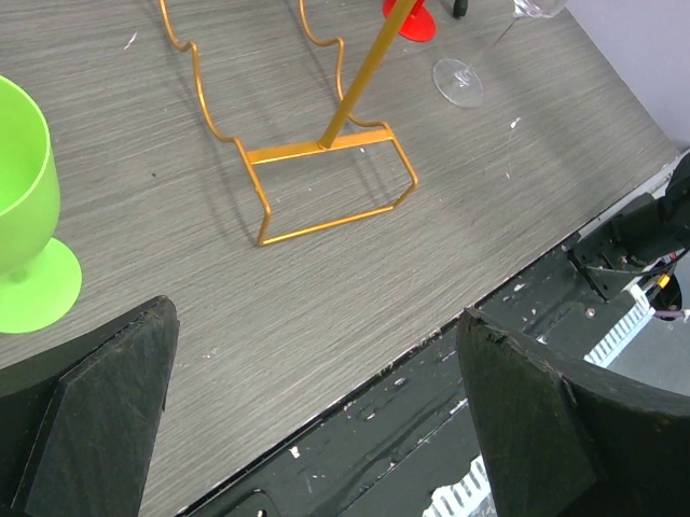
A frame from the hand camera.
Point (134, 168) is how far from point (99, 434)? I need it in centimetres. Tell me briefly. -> Approximately 33.0 cm.
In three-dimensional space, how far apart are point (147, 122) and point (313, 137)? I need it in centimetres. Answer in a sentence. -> It's about 15.4 cm.
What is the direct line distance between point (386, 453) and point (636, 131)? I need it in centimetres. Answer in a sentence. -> They're about 61.7 cm apart.
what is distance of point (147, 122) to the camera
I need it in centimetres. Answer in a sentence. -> The depth is 39.9 cm.
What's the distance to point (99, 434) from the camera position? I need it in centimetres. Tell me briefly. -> About 9.3 cm.
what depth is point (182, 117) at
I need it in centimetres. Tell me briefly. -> 41.4 cm, roughly.
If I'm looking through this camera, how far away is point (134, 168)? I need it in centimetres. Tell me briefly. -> Somewhere near 37.9 cm.
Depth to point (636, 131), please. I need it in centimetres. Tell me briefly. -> About 69.6 cm from the camera.
